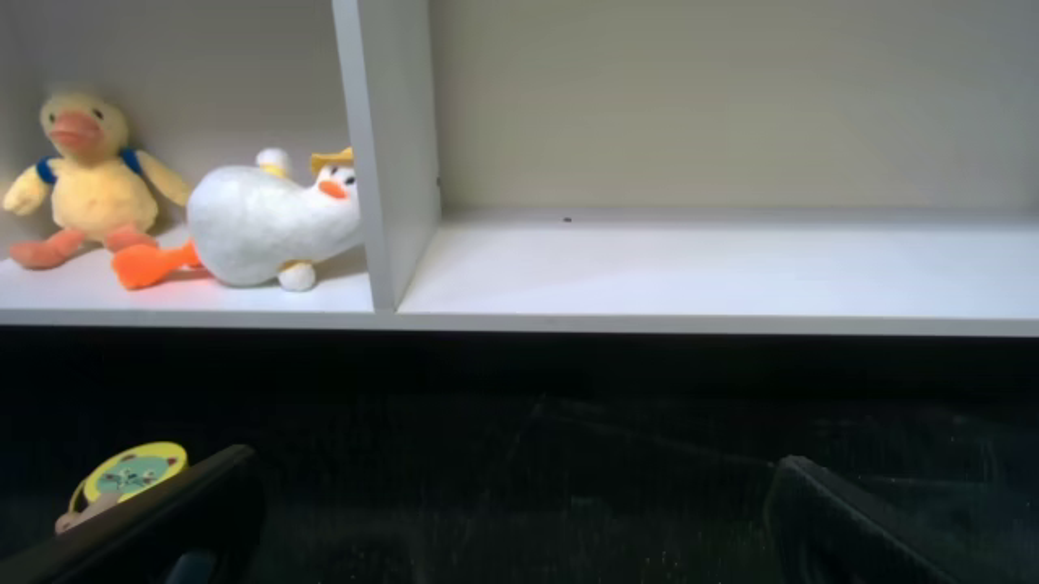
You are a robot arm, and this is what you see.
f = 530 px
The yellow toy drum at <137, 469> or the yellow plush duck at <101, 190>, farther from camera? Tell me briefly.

the yellow plush duck

